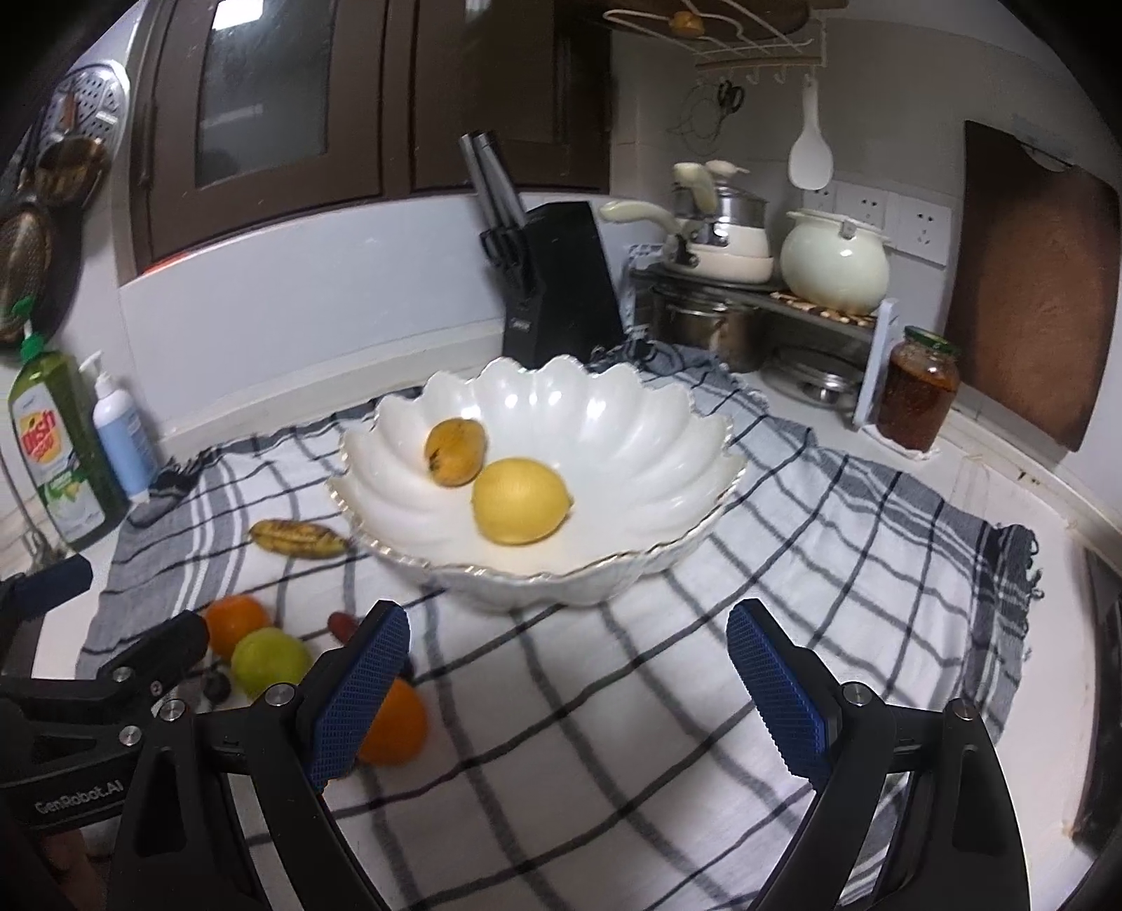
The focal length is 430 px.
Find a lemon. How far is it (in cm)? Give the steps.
Pixel: (519, 501)
Edge pixels: (473, 510), (567, 490)
Span in pixels = √((567 - 473)² + (510 - 490)²) = 96 px
Actual span ≈ 6.0 cm
Depth = focal length × actual span / span in pixels = 430 × 6.0 / 96 = 26.9 cm
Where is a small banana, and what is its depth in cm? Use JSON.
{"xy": [282, 536], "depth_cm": 26.5}
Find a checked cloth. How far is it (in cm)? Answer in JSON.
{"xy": [602, 764], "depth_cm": 17.2}
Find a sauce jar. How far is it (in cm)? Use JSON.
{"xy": [921, 384], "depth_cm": 37.1}
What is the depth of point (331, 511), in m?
0.325
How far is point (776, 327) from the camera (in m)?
0.613
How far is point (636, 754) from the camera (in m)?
0.176
